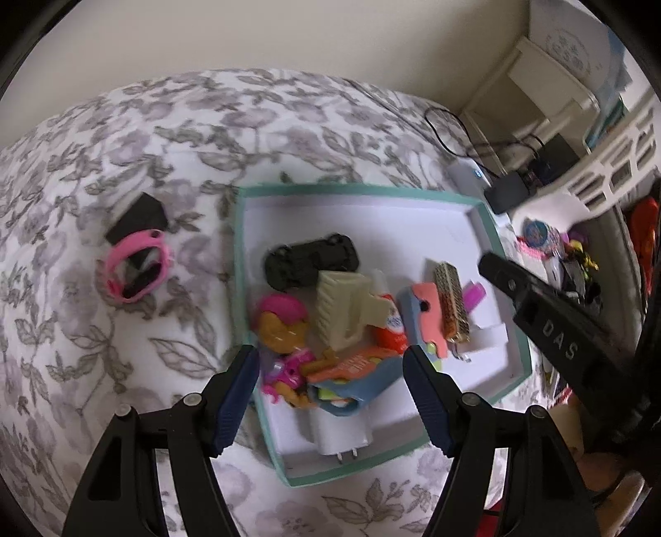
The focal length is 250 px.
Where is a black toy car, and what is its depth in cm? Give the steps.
Pixel: (310, 262)
Edges: (264, 273), (356, 252)
Apparent size = sqrt((356 - 264)^2 + (273 - 252)^2) = 94 px
Real size: about 7.5 cm
Distance = focal length * real size / apparent size = 250 * 7.5 / 94 = 19.9 cm
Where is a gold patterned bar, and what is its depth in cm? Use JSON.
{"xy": [452, 306], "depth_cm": 21.2}
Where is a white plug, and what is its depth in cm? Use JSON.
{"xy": [339, 434], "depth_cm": 15.6}
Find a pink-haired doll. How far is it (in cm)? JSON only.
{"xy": [281, 322], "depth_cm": 15.8}
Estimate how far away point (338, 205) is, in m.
0.24
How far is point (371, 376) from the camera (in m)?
0.15
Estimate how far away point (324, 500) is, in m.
0.16
